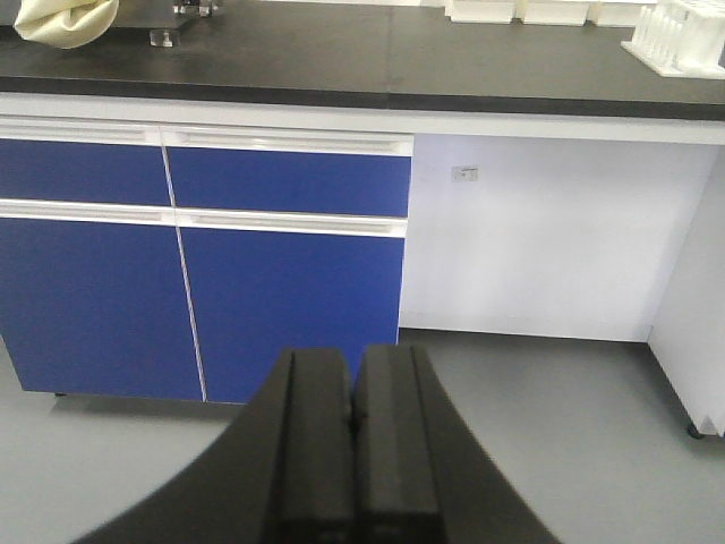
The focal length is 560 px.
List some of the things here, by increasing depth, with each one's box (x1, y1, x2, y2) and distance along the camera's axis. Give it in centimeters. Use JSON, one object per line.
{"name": "beige cloth", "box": [15, 0, 119, 49], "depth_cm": 87.1}
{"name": "white plastic container", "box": [622, 0, 725, 79], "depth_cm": 89.1}
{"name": "blue cabinet", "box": [169, 148, 411, 216], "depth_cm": 90.4}
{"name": "blue cabinet", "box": [0, 139, 170, 205], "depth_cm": 91.6}
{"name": "blue cabinet", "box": [182, 229, 403, 402], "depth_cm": 102.6}
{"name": "blue cabinet", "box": [0, 219, 202, 400], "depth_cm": 106.9}
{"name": "white electrical outlet", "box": [452, 165, 478, 181], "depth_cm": 122.5}

